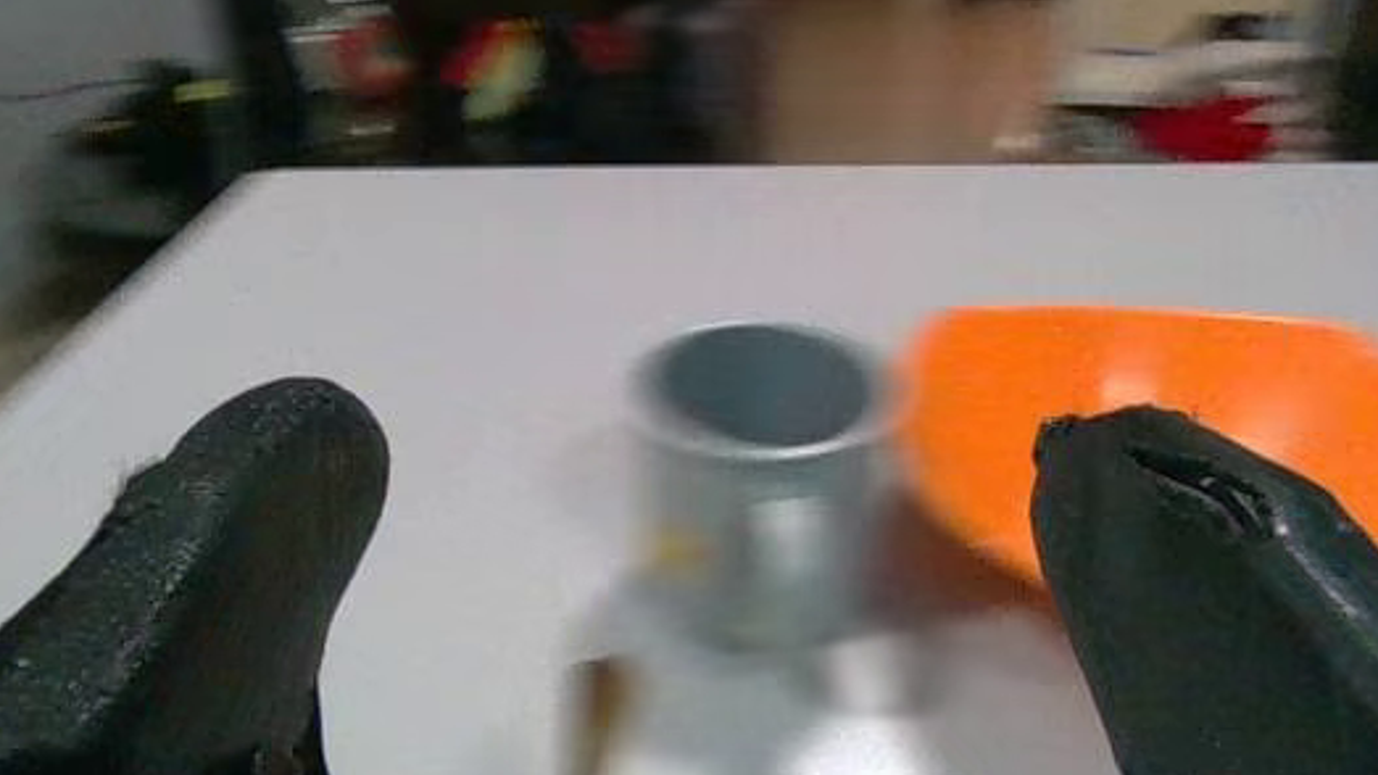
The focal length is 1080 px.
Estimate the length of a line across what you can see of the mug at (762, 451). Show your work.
Physical size ≈ 12.7 cm
Edge pixels: (758, 325), (770, 651)
Size in pixels = sqrt((770 - 758)^2 + (651 - 325)^2) = 326 px
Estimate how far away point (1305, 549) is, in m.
0.069
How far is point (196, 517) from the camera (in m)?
0.072
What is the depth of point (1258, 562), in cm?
7.0
